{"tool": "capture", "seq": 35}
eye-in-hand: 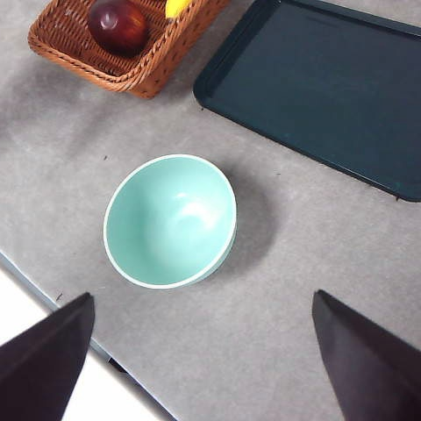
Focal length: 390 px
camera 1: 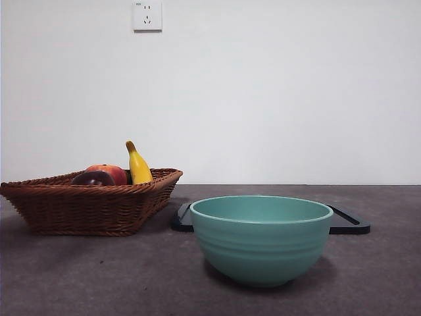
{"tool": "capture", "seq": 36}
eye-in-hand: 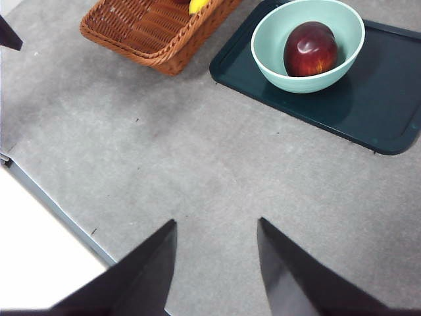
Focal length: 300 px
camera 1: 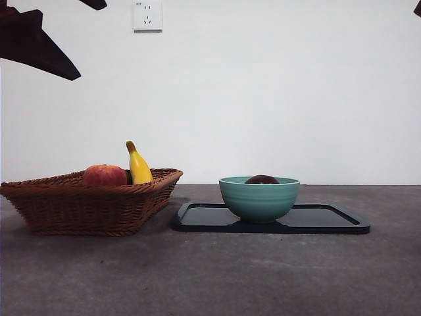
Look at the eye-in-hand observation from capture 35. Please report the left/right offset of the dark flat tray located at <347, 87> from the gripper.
Right by 5.4 inches
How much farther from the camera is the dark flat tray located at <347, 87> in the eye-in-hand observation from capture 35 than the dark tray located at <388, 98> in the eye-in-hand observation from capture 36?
2.1 inches
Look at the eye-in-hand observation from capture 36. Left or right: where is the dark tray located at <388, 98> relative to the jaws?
Right
